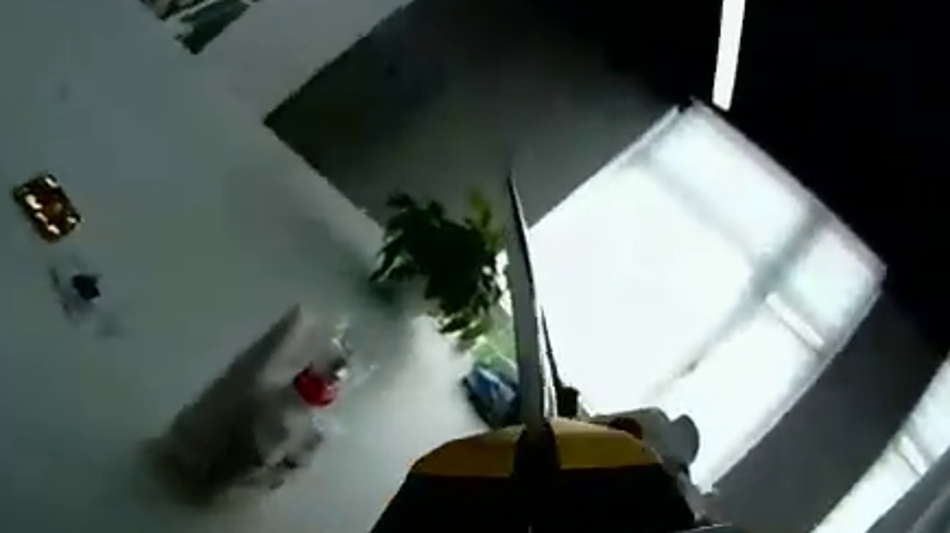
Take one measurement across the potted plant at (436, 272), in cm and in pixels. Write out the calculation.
Physical span ≈ 29.8 cm
Opposite edges: (436, 202), (436, 322)
Span in pixels = 322 - 202 = 120 px
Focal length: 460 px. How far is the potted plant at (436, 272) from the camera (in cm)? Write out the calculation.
Depth = focal length · physical span / span in pixels = 460 · 29.8 / 120 = 114.2 cm
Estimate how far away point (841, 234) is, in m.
2.342
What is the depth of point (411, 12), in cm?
368.9
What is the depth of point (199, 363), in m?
0.347
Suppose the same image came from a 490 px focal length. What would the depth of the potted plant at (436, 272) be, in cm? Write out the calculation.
Depth = focal length · physical span / span in pixels = 490 · 29.8 / 120 = 121.7 cm
